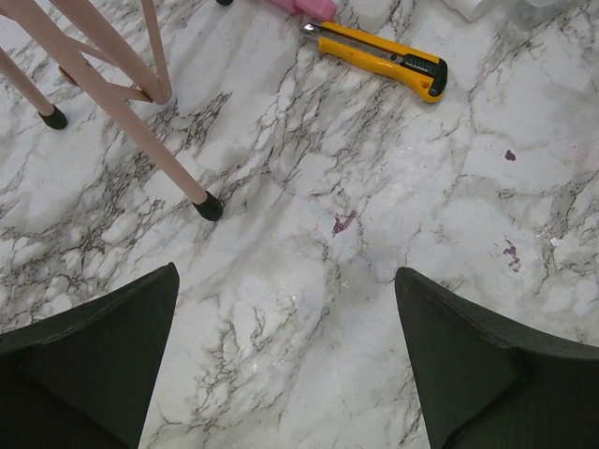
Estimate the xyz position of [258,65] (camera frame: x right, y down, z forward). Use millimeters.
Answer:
(-43, -160, 357)

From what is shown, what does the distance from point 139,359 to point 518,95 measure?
341 millimetres

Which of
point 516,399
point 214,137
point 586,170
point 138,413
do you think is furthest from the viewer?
point 214,137

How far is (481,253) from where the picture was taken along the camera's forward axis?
0.942 ft

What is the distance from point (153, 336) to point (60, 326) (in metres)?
0.043

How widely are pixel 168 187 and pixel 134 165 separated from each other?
0.046 meters

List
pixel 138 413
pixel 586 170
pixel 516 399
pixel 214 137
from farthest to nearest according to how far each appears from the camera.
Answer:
pixel 214 137 → pixel 586 170 → pixel 138 413 → pixel 516 399

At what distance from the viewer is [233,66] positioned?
362mm

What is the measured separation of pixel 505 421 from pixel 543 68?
33.9cm

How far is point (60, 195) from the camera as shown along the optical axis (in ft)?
1.196

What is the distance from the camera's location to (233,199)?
33.2 cm

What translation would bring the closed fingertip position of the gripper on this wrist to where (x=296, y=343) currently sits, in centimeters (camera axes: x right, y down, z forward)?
(0.2, 7.4, 14.7)

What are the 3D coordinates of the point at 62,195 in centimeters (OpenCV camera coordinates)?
(-24.1, -3.4, 36.4)

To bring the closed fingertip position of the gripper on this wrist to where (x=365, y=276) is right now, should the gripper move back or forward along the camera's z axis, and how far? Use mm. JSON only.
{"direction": "forward", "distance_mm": 149}

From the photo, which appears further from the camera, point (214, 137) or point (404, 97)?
point (214, 137)

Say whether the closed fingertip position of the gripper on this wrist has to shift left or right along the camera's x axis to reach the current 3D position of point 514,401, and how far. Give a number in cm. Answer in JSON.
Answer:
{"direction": "right", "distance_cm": 4.6}

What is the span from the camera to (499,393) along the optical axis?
2.86 inches

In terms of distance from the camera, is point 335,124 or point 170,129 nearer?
point 335,124

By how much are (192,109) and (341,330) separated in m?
0.251

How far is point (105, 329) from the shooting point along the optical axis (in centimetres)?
9.4

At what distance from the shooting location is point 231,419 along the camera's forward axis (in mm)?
293

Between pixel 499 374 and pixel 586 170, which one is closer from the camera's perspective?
pixel 499 374

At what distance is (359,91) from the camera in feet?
1.093

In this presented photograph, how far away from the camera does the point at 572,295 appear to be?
0.887ft

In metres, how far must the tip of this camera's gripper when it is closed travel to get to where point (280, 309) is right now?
0.163

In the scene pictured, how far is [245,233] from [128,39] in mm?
259

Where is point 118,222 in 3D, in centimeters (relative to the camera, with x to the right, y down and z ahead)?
(-17.5, -0.7, 34.7)
